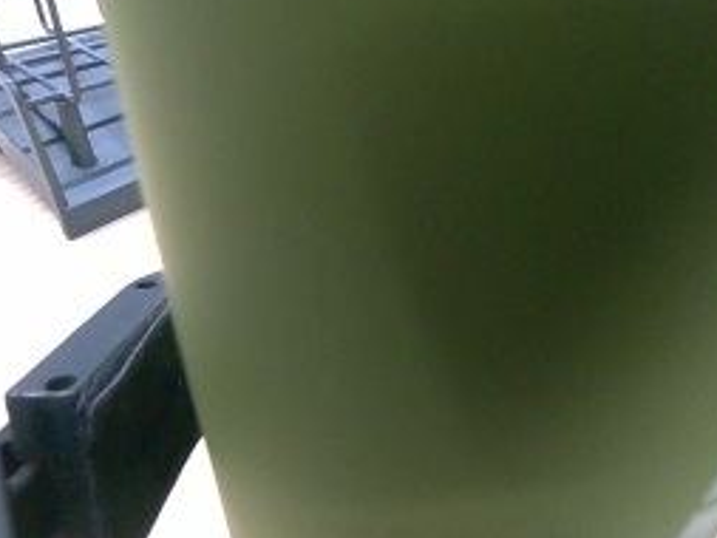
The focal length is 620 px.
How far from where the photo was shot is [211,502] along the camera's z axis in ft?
0.509

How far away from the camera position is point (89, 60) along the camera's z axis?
10.21 inches

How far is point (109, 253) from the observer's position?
0.228 m

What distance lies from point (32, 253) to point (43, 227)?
0.016m

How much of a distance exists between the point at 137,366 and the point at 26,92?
222 mm

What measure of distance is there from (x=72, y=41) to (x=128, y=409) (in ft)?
0.801

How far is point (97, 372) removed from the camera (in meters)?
0.069

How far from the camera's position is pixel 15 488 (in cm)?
6.2

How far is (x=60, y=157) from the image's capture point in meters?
0.242

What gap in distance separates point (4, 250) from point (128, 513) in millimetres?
187

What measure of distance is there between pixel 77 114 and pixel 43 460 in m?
0.191

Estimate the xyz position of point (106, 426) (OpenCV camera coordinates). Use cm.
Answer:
(-2.7, 1.7, 6.8)

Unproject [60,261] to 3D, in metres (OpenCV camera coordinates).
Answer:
(-0.105, -0.003, 0.224)

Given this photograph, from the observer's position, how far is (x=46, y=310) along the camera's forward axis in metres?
0.206

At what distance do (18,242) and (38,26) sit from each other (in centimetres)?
26.0

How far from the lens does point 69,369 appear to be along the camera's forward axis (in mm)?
68

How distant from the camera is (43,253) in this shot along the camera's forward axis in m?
0.227

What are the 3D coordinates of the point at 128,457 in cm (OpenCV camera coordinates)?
(-2.6, 2.2, 7.4)
